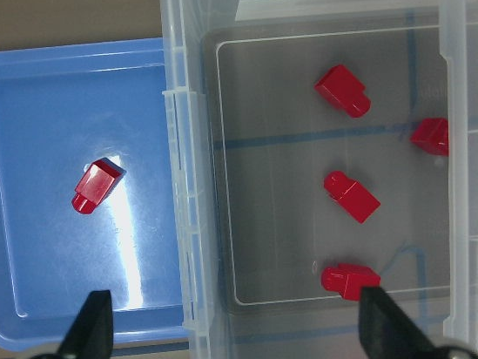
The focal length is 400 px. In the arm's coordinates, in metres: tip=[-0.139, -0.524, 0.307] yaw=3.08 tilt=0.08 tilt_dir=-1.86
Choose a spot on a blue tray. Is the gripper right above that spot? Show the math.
Blue tray: pixel (41, 112)
Going straight down, the gripper lands at: (211, 193)
Gap right in the picture ≈ -0.191 m
Gap up in the picture ≈ 0.094 m
Picture right, in the arm's axes = (cos(yaw), sin(yaw)) = (cos(3.08), sin(3.08)) = (-0.998, 0.062)
Picture up, in the arm's axes = (-sin(yaw), cos(yaw)) = (-0.062, -0.998)
Move = gap right · picture right + gap up · picture up = -0.191 · (-0.998, 0.062) + 0.094 · (-0.062, -0.998) = (0.185, -0.106) m
Goal = tip + move = (-0.139, -0.524) + (0.185, -0.106) = (0.046, -0.630) m
Distance to move = √(0.185² + (-0.106)²) = 0.213 m
Lined up (within 0.02 m)? 0.213 ≥ 0.02, so no
